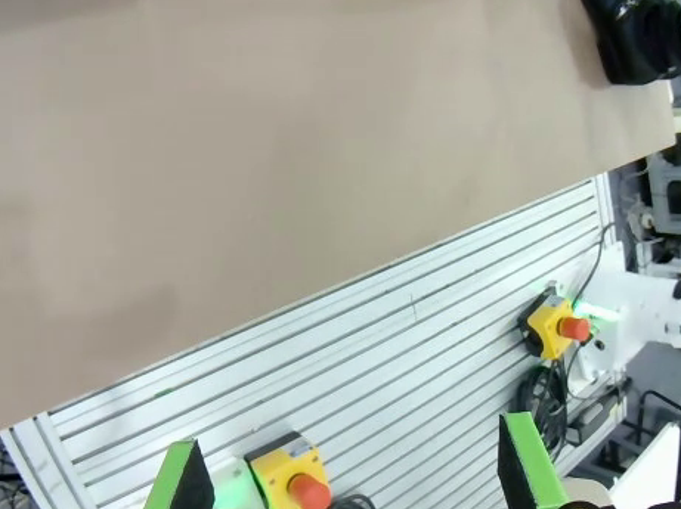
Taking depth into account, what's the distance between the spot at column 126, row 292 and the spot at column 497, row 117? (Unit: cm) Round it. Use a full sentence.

The actual distance between the spot at column 126, row 292 and the spot at column 497, row 117 is close to 44 cm.

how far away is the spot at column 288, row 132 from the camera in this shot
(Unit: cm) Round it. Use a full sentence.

Relative to the camera, the spot at column 288, row 132 sits at a depth of 45 cm.

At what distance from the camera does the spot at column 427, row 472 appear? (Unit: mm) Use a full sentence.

Looking through the camera, the spot at column 427, row 472 is about 767 mm away.

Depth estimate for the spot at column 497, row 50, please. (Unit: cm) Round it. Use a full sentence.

Relative to the camera, the spot at column 497, row 50 sits at a depth of 58 cm.

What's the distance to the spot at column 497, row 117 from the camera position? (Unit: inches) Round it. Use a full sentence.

The spot at column 497, row 117 appears at a camera distance of 23 in.

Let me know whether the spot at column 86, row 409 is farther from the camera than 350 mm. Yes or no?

yes

